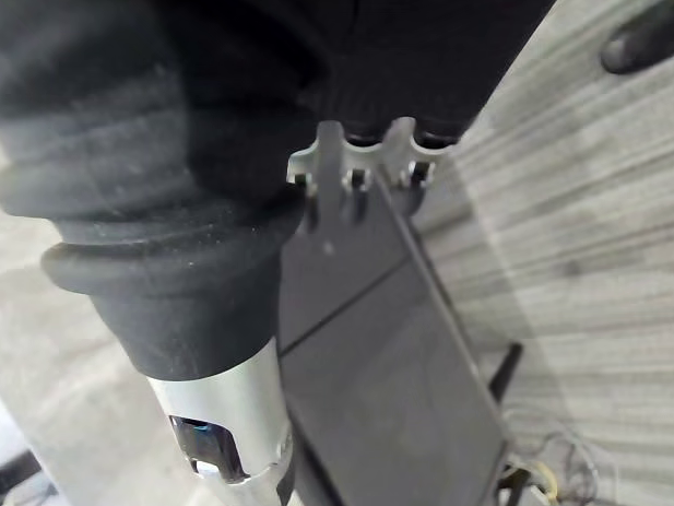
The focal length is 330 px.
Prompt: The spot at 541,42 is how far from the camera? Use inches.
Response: Roughly 21 in

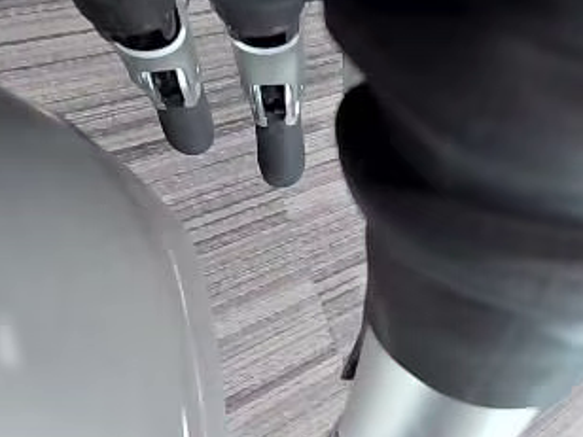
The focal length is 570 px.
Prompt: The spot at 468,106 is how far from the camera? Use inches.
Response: Roughly 2 in

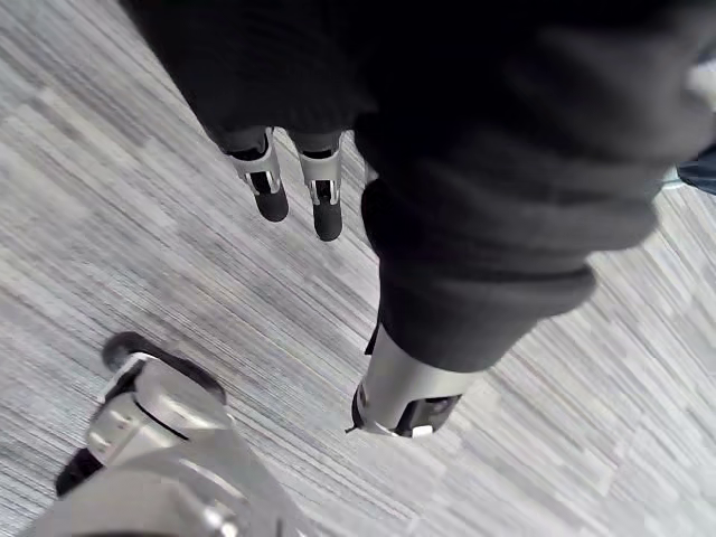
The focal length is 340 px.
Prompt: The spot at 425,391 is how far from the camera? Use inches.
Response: Roughly 4 in

